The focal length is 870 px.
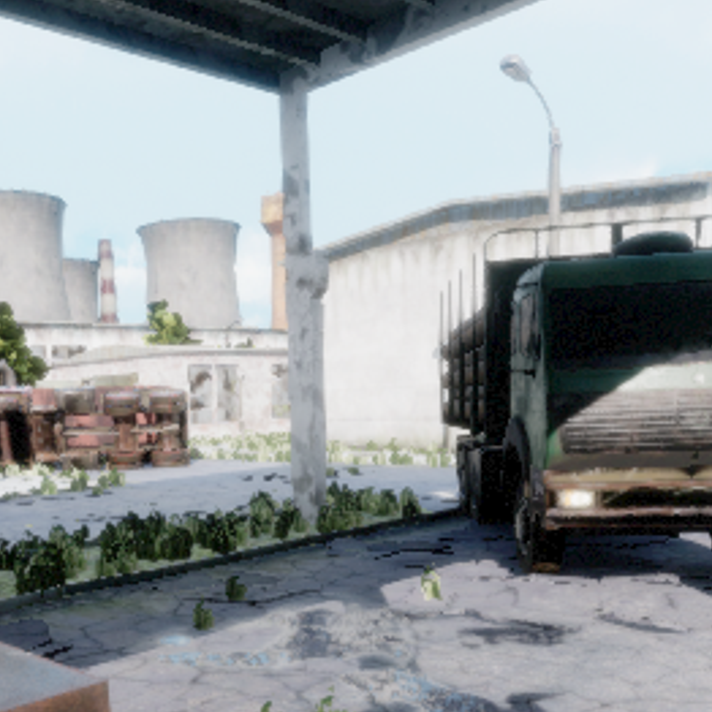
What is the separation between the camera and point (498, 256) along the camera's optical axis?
32766mm

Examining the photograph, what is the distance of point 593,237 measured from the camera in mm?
30673

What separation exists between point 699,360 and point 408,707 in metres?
5.22

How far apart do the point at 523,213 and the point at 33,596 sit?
1003 inches

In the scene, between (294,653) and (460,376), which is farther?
(460,376)

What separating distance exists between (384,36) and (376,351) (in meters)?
21.5

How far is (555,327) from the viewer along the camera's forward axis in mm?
12444

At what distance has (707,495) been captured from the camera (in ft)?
30.9

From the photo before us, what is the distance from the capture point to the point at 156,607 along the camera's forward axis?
9470 mm

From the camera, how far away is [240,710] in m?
6.03

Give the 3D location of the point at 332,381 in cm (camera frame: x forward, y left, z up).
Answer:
(3738, 115, -134)

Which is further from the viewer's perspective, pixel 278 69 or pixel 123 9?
pixel 278 69

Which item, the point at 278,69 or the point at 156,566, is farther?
the point at 278,69

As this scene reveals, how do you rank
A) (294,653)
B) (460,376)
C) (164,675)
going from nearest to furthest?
(164,675)
(294,653)
(460,376)

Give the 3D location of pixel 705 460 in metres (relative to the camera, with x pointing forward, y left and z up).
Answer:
(9.59, -3.51, -1.18)

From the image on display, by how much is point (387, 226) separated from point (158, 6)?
72.7 feet

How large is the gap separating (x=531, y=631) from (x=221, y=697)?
11.0 feet

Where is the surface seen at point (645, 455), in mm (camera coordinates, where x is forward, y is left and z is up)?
(9534, -2914, -1124)

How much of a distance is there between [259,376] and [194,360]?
494 centimetres

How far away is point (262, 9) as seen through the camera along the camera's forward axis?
1368 centimetres

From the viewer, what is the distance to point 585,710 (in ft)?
20.5

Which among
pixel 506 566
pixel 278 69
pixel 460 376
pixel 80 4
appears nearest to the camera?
pixel 506 566

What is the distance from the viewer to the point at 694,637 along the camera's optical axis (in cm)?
821
